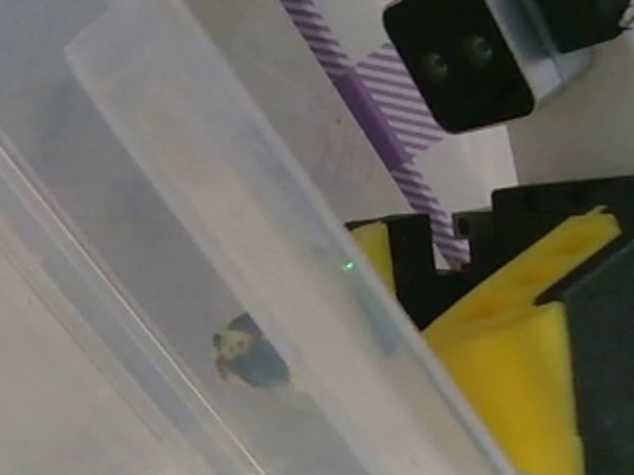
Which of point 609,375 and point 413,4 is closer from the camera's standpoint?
point 609,375

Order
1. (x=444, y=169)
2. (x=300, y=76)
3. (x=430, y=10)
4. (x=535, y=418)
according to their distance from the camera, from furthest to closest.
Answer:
(x=444, y=169), (x=300, y=76), (x=430, y=10), (x=535, y=418)

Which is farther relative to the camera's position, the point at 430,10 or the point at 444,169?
the point at 444,169

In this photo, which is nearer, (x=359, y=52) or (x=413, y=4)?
(x=413, y=4)

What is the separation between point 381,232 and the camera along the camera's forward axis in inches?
8.73

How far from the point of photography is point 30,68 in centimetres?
35.5

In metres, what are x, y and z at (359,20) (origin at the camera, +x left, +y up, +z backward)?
(-0.031, 0.168, -0.642)

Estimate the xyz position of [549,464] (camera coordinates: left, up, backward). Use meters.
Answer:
(-0.044, -0.043, -0.150)

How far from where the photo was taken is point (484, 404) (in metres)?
0.152

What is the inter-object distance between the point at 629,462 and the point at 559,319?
0.104 feet

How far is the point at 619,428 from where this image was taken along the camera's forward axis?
0.495 feet

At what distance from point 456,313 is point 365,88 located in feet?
1.670

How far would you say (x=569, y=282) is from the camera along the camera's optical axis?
152mm

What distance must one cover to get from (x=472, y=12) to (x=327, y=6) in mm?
466

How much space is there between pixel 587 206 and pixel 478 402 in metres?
0.062

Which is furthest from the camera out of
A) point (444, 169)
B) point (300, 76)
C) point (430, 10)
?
point (444, 169)

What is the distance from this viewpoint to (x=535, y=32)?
201 millimetres

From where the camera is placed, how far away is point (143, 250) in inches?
13.93

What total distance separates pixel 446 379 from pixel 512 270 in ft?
0.095

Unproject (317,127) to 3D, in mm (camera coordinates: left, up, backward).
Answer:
(1, 72, -532)

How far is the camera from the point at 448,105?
0.721 feet

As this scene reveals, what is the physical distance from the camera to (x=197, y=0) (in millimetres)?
490
